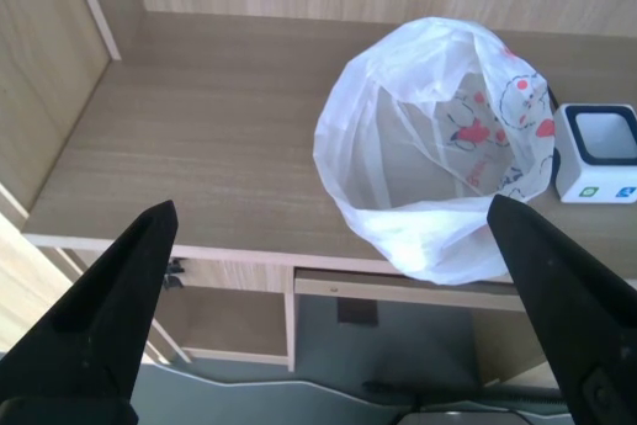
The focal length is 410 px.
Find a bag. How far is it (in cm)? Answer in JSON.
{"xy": [435, 142], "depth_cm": 54.3}
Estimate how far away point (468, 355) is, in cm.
109.0
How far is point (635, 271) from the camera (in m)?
0.445
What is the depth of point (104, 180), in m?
0.503
